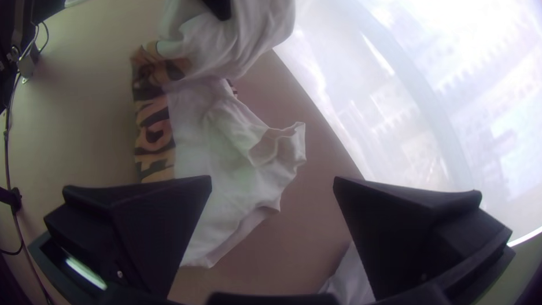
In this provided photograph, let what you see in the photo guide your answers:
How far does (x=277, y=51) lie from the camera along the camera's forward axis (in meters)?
0.48

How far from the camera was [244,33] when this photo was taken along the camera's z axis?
173mm

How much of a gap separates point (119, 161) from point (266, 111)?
0.30 m

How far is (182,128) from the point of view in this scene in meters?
0.31

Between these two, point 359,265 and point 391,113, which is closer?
point 359,265

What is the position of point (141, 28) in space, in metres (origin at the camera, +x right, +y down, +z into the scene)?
(-0.327, -0.295, 0.342)

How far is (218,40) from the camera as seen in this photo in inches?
6.61

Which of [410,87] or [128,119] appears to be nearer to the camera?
[128,119]

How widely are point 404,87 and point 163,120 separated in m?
0.57

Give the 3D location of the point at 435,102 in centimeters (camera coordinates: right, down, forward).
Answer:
(43.0, -11.5, 37.3)

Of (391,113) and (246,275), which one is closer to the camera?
(246,275)

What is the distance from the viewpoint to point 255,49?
19.8 centimetres

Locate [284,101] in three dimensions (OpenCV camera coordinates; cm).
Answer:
(2.9, -11.2, 42.9)

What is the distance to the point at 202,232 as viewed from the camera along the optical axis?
0.22 metres

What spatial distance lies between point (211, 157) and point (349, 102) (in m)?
0.48

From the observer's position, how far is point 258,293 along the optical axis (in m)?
0.27

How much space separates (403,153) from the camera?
51.2 cm

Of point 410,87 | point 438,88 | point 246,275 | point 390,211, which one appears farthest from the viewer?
point 410,87

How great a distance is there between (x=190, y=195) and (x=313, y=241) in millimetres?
319

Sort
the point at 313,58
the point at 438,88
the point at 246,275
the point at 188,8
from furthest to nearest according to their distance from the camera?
the point at 313,58 > the point at 438,88 > the point at 246,275 > the point at 188,8

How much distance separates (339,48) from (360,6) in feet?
0.51

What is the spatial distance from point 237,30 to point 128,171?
26.5 centimetres

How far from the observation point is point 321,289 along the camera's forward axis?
0.30 m
